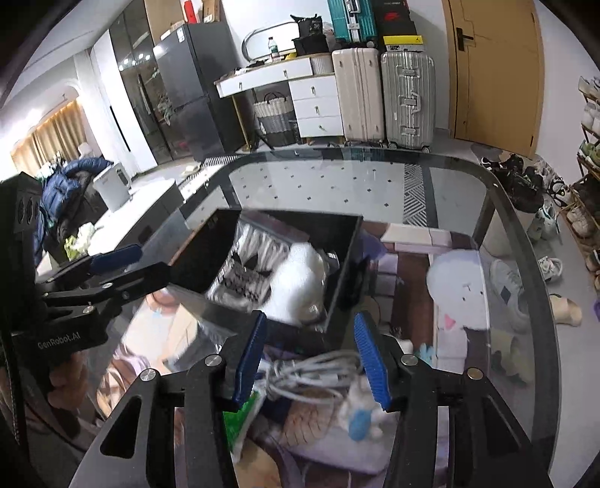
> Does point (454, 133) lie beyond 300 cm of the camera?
No
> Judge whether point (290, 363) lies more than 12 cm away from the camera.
Yes
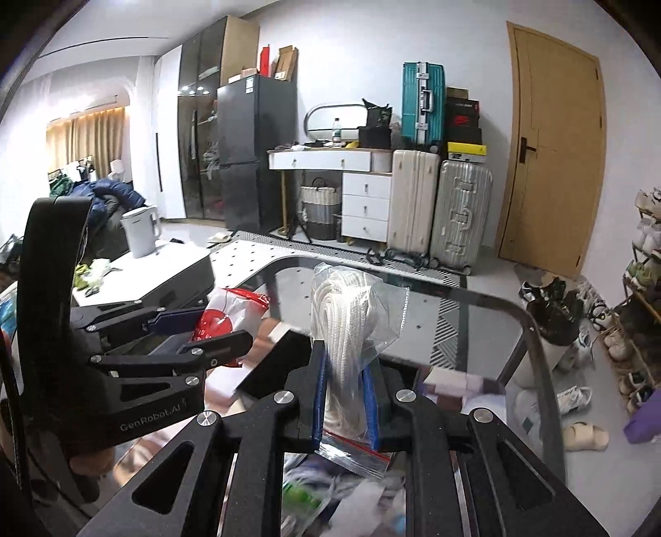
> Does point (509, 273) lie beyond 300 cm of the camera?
No
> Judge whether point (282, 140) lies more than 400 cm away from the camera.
No
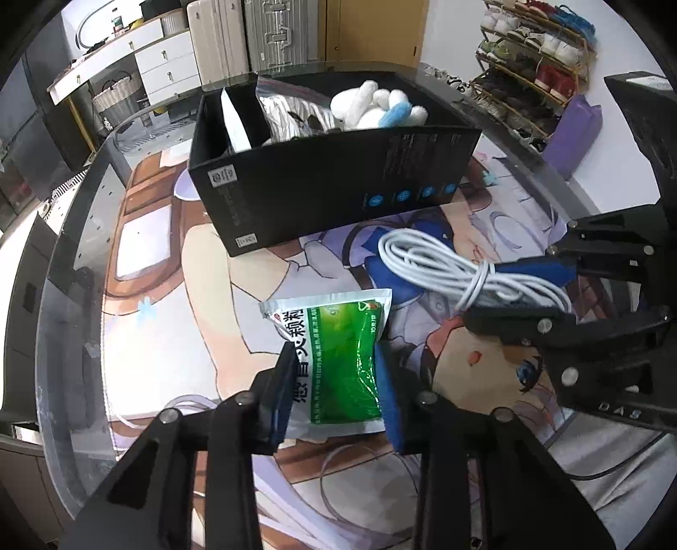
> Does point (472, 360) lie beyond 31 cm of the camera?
No
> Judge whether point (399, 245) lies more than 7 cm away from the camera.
Yes
